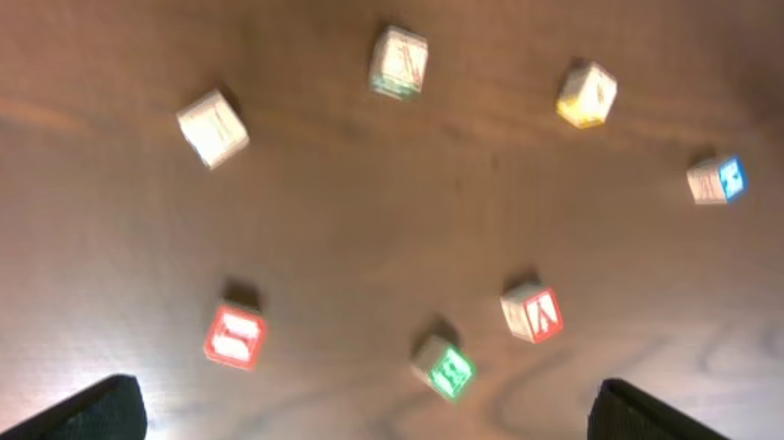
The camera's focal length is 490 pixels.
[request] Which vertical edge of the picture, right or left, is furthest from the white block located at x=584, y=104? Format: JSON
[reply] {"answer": "left"}
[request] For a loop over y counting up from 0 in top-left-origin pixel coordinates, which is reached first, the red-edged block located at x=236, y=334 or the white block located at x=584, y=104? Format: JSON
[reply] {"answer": "the white block"}
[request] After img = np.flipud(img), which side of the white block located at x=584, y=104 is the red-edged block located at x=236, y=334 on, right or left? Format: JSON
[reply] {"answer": "left"}
